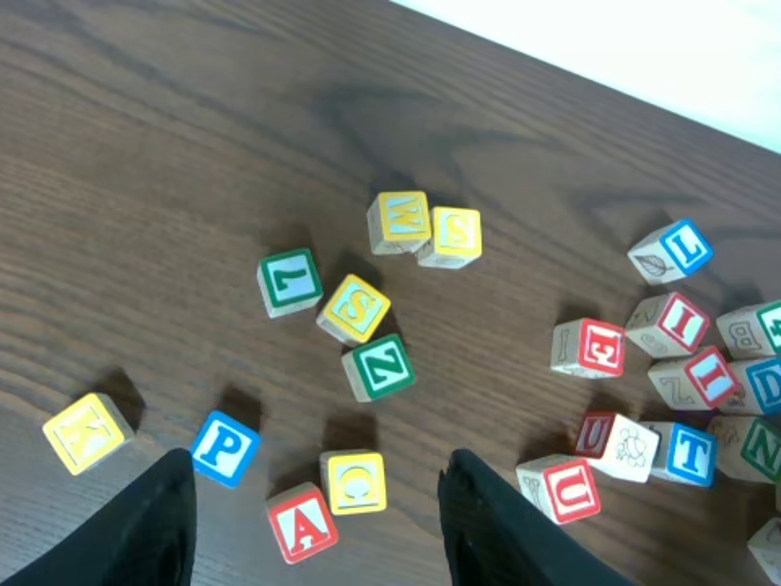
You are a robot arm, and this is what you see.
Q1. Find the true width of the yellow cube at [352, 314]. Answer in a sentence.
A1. It's about 2.9 centimetres across.

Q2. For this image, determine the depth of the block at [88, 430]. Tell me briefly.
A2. 26.5 centimetres or so.

